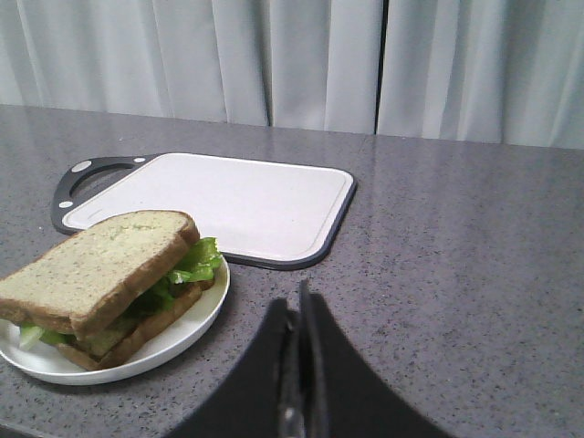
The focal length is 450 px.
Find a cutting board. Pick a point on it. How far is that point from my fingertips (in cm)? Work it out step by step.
Where the fingertips would meet: pixel (300, 331), depth ≈ 11.7 cm
Cutting board: pixel (272, 214), depth ≈ 51.4 cm
Ahead = object depth - fingertip depth = 51.4 - 11.7 = 39.7 cm
Right of the fingertips ≈ -2.2 cm
Down from the fingertips ≈ -2.5 cm
Straight-line distance = sqrt(ahead^2 + right^2 + down^2) = sqrt(39.7^2 + (-2.2)^2 + (-2.5)^2) = 39.8 cm
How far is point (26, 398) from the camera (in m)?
0.305
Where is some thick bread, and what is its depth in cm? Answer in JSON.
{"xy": [78, 287], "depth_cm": 30.6}
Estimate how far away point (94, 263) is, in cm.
33.4
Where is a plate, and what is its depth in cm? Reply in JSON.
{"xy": [41, 362], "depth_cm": 32.6}
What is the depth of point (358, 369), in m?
0.079
